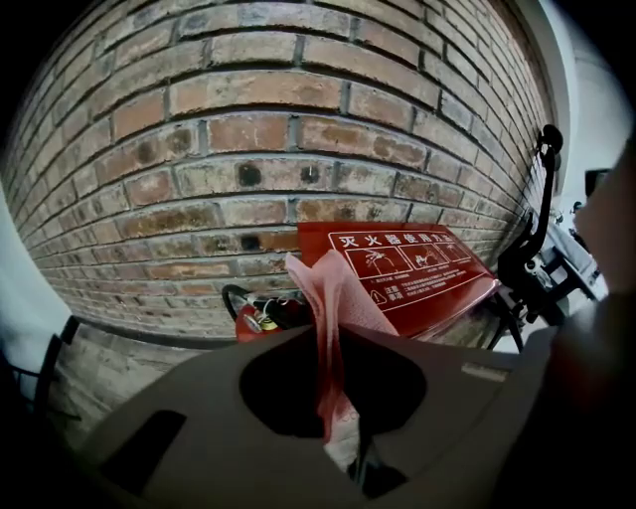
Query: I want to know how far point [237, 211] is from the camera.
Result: around 215 mm
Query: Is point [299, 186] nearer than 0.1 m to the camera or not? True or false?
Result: false
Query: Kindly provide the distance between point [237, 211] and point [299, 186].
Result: around 107 mm
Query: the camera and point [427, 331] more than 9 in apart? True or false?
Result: false
